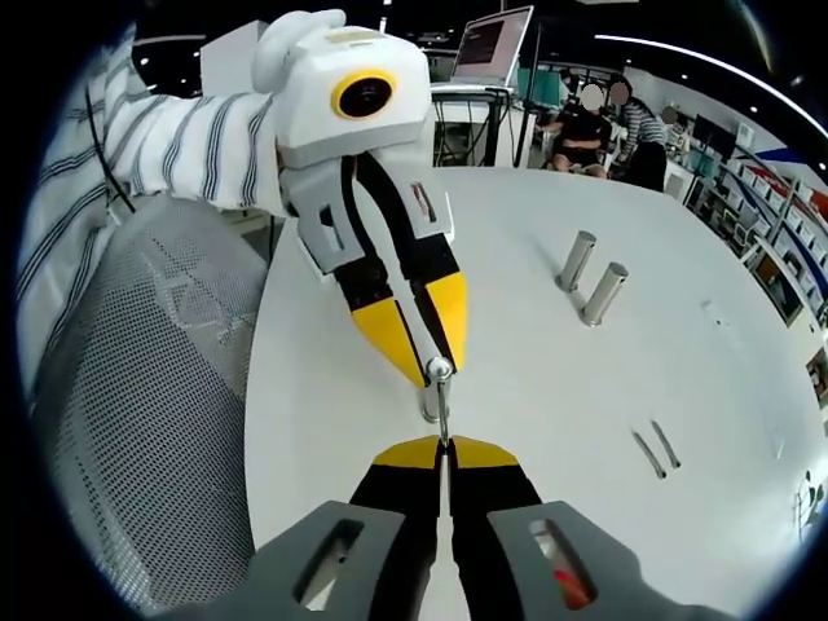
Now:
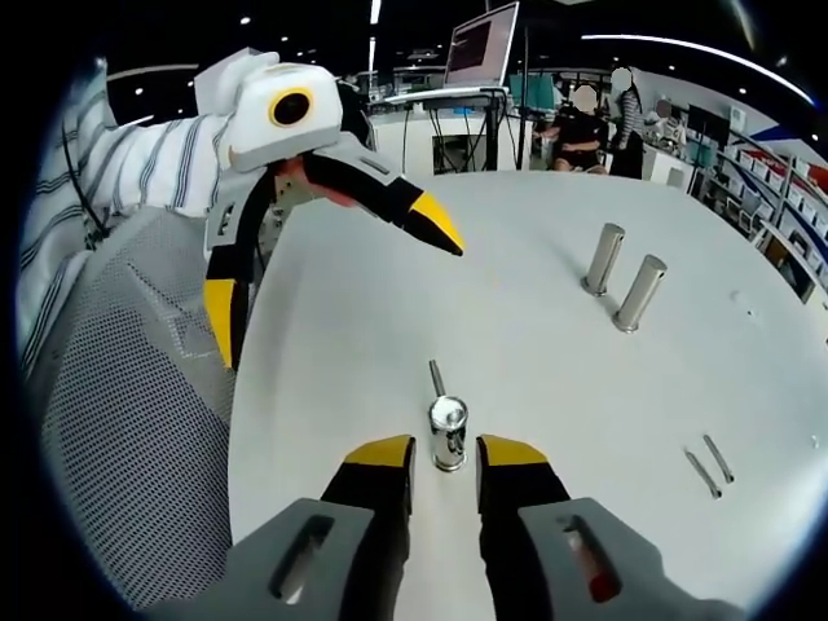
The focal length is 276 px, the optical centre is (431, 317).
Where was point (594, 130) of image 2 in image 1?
[597, 129]
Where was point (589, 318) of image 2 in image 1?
[557, 313]
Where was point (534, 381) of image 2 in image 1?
[504, 358]
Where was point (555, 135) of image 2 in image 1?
[557, 130]
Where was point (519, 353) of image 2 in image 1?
[493, 335]
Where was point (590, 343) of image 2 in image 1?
[555, 332]
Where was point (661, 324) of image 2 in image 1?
[625, 322]
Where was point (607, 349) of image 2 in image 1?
[570, 339]
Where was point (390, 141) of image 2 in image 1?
hidden
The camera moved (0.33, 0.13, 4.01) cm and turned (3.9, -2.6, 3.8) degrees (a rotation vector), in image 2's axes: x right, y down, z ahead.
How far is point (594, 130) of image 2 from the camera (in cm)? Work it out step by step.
Match in image 1: (597, 129)
Lens distortion: too large to triangulate
Depth by eye ≈ 152.4 cm
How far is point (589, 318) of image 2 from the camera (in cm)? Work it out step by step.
Match in image 1: (557, 313)
Lens distortion: too large to triangulate
Depth by eye ≈ 19.5 cm
